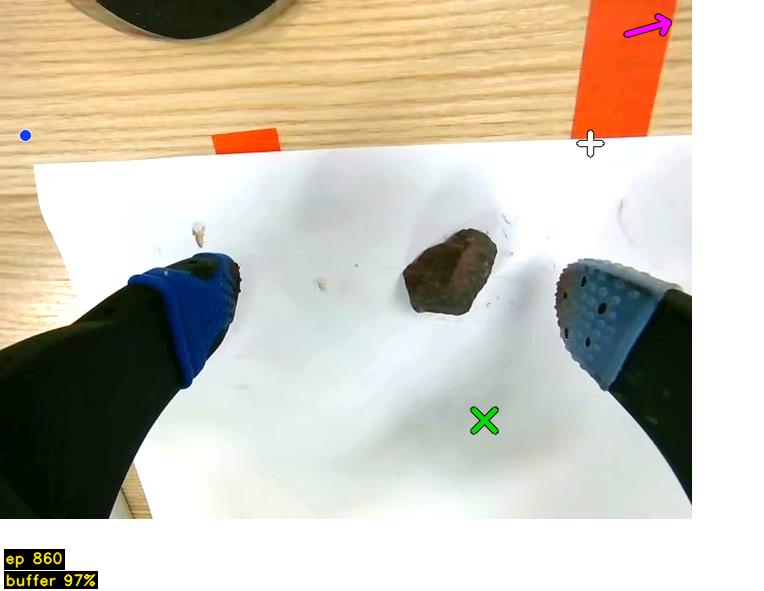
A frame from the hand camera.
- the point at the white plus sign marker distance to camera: 122 millimeters
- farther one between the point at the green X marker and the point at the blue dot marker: the point at the green X marker
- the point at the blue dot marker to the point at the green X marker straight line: 191 millimeters
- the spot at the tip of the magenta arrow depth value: 109 millimeters
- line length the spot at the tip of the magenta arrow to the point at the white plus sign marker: 33 millimeters
